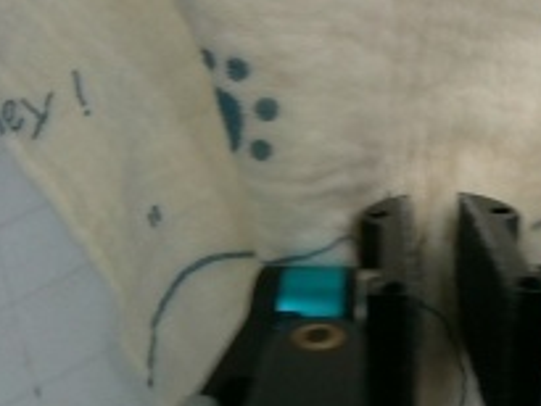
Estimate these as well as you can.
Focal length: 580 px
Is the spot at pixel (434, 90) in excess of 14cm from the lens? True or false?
False.
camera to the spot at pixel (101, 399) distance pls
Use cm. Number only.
11.3
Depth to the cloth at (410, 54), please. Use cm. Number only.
10.3
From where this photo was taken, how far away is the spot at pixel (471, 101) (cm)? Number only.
10.4
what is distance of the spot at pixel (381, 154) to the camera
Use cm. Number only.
10.0
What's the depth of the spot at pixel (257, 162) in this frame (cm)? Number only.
9.9
